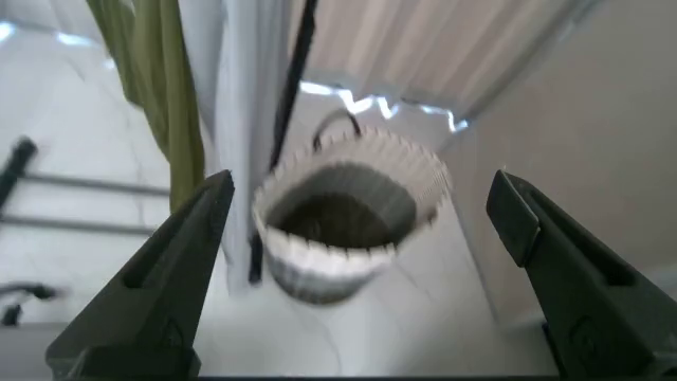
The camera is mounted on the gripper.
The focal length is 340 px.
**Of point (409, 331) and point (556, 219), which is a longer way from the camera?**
Point (409, 331)

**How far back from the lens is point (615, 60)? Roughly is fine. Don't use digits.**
Thirty-nine inches

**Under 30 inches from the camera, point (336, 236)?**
No

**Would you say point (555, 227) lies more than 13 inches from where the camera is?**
No

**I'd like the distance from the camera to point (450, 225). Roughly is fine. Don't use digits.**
Fifty-five inches

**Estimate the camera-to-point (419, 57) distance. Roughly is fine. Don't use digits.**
Fifty-eight inches

